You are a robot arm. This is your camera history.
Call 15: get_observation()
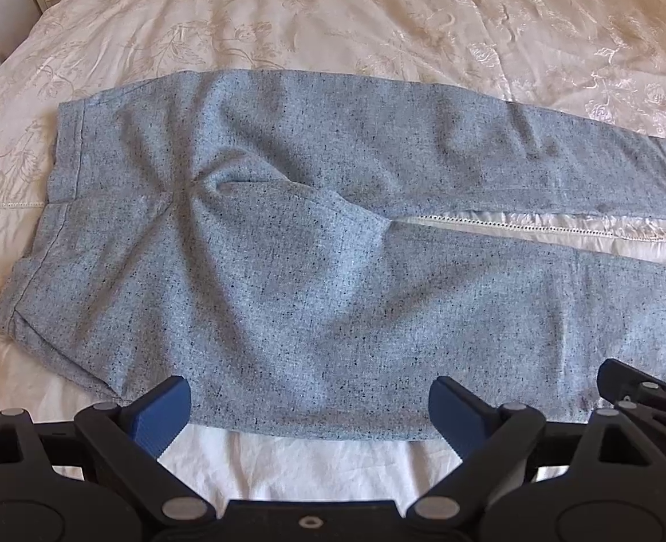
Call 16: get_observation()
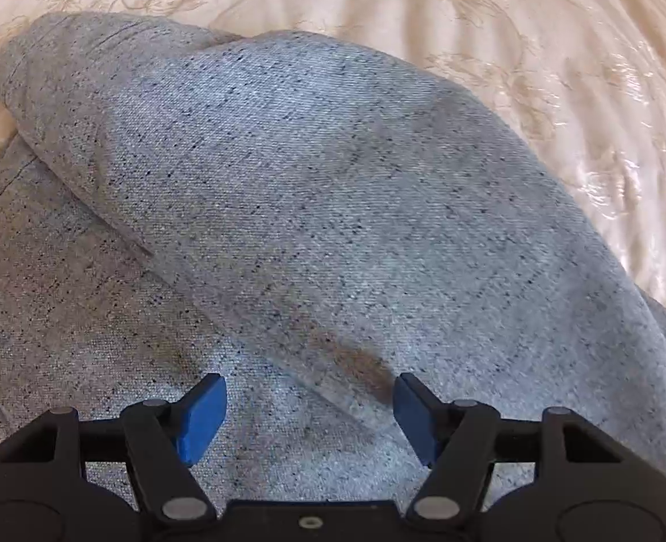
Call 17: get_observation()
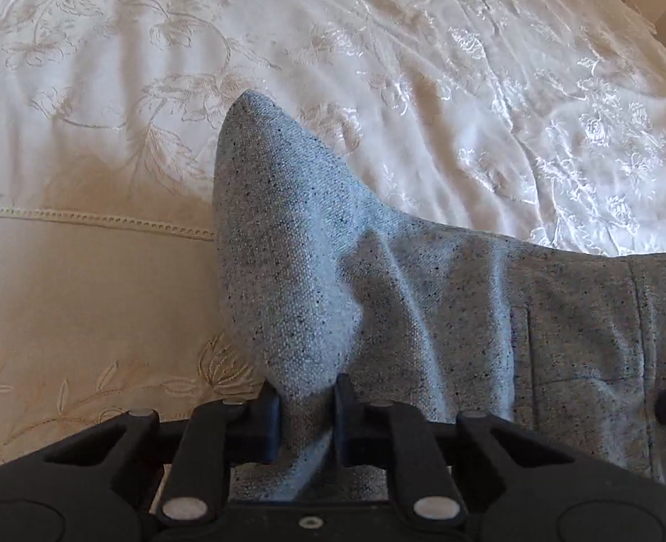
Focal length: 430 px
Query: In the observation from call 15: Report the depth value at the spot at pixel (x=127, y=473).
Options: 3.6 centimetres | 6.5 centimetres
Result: 6.5 centimetres
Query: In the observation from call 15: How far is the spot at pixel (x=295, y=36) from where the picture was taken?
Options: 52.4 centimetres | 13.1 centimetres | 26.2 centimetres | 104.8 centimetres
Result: 52.4 centimetres
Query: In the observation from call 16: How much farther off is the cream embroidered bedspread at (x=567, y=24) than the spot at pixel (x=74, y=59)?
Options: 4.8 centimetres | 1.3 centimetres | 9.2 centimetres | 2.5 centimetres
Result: 9.2 centimetres
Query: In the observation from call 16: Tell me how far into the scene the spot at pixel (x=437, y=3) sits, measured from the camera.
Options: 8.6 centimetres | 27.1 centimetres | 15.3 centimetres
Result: 27.1 centimetres
